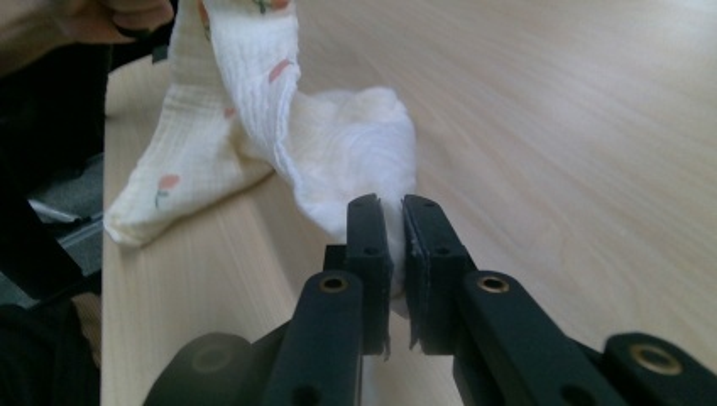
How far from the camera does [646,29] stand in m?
0.307

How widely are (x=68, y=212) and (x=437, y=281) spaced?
175.8 centimetres

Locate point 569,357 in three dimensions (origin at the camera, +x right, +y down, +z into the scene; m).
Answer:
(0.029, 0.021, 0.050)

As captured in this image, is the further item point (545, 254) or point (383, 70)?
point (383, 70)

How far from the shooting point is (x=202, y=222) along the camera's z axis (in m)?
0.259

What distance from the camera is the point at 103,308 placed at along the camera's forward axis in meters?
0.227

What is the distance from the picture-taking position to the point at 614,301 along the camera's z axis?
17.1cm

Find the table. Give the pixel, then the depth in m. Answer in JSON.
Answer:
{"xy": [548, 153], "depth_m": 0.239}

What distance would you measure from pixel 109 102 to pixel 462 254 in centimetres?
48.4

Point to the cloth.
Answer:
[339, 170]

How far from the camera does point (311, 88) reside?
13.77 inches

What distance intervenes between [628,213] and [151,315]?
0.277 metres

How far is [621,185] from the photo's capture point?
212 millimetres

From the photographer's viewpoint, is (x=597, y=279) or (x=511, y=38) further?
(x=511, y=38)

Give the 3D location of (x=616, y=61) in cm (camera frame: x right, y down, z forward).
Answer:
(20.4, -11.1, 28.8)

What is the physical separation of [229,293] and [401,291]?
155 mm

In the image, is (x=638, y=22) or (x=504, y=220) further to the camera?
(x=638, y=22)

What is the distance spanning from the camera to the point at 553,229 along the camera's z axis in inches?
7.96

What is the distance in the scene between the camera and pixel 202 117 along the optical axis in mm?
276
